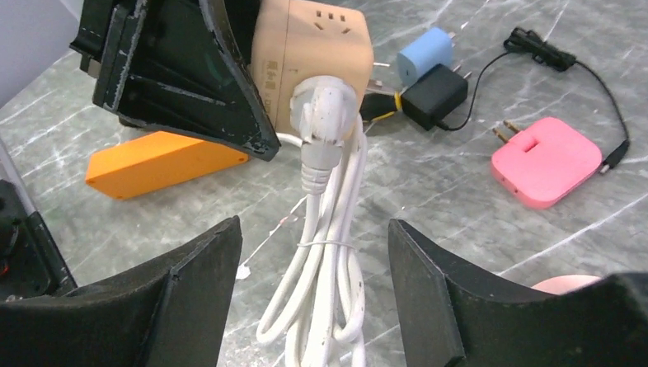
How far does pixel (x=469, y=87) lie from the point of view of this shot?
Around 33 centimeters.

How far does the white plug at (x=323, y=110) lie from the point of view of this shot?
Around 16 centimeters.

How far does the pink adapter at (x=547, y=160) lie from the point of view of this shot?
Around 26 centimeters.

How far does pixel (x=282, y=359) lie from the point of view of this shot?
Around 27 centimeters.

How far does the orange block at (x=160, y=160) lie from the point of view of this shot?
Around 34 centimeters.

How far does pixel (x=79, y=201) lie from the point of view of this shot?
Around 41 centimeters.

